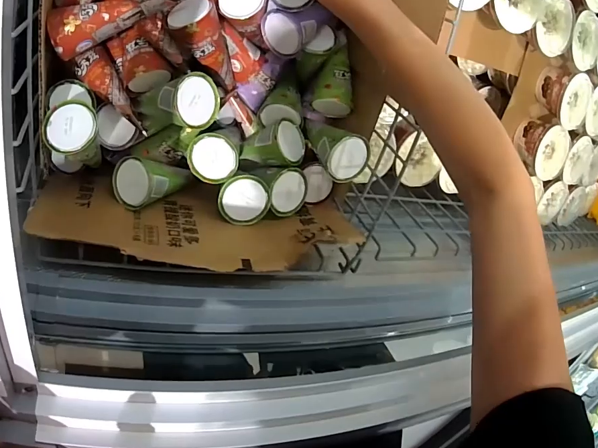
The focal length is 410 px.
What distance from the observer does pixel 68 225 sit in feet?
1.183

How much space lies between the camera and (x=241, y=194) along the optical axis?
47.2cm

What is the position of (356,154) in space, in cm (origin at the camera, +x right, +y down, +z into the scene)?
(7.0, -7.9, 48.0)

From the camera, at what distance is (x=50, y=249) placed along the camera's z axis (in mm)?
364

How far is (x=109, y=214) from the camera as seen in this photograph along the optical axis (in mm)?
407

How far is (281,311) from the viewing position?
0.452m

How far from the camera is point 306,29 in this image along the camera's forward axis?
0.428 meters

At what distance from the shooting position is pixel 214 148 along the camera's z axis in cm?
45.5

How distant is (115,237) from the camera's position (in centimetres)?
37.6

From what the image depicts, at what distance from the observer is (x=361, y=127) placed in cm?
50.4

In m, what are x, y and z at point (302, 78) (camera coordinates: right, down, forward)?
(0.010, -0.202, 0.558)

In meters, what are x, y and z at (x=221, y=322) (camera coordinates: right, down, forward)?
(-0.077, 0.105, 0.423)

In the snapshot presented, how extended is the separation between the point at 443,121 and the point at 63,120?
351 mm
